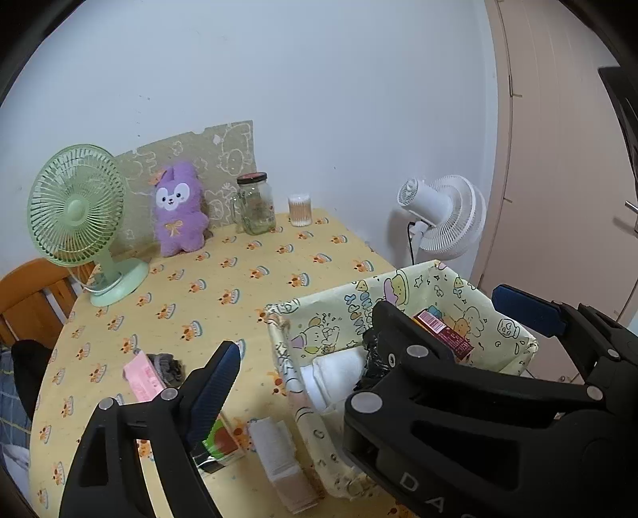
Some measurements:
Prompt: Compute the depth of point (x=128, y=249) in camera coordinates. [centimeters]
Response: 53.4 centimeters

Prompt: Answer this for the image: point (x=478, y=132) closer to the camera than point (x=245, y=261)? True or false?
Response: false

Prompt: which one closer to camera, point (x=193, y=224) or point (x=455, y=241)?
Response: point (x=193, y=224)

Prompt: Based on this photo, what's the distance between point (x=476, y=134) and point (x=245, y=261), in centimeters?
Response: 104.3 centimeters

